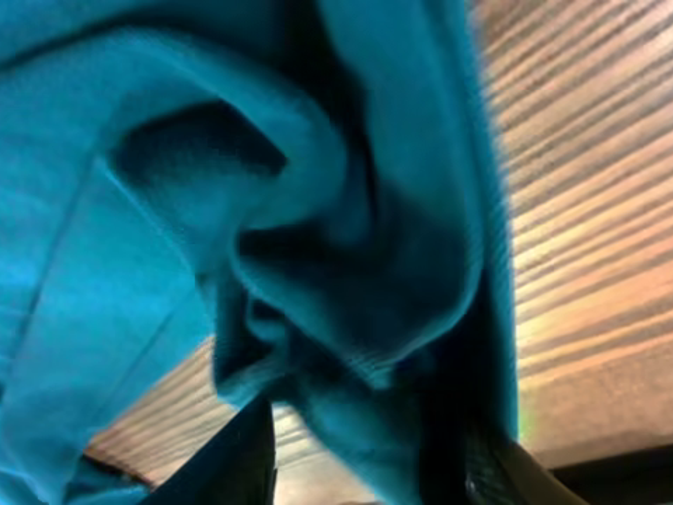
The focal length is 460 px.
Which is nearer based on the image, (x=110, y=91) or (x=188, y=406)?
(x=110, y=91)

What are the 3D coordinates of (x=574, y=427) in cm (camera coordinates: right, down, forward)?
(11.9, 8.8, 21.9)

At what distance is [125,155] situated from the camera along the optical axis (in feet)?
0.498

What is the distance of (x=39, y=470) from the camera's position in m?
0.357

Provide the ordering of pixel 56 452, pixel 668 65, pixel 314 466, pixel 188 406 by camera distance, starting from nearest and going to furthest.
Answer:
pixel 668 65 → pixel 188 406 → pixel 314 466 → pixel 56 452

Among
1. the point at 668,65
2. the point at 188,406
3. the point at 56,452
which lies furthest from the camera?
the point at 56,452

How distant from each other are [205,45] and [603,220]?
0.128m

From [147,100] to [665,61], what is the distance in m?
0.141

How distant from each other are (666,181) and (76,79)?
6.96 inches

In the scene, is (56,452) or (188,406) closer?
(188,406)

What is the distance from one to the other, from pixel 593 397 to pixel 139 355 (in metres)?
0.224

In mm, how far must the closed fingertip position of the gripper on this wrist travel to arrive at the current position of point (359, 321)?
32

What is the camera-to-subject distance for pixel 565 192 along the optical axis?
0.442 ft

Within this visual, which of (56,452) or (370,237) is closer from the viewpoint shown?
(370,237)

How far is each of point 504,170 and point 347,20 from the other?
63mm

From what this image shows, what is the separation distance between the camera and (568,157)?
12.7 centimetres

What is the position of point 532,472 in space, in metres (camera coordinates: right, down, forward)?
(0.027, 0.030, 0.061)

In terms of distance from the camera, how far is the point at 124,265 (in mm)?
196

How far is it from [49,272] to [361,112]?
0.545ft

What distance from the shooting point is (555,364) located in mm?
189

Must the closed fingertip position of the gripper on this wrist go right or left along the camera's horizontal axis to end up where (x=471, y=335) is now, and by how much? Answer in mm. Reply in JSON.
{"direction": "right", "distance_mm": 26}

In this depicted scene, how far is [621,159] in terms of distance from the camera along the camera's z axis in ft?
0.406

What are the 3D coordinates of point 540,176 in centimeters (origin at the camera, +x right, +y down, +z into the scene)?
(6.2, -2.3, 13.2)

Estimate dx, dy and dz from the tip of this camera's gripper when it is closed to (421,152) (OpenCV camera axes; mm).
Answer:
(15, -60, 19)

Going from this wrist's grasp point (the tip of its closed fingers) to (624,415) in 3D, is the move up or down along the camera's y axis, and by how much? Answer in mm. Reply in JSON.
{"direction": "down", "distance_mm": 43}

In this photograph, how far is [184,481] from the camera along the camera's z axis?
0.061 metres

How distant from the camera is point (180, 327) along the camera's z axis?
218 millimetres
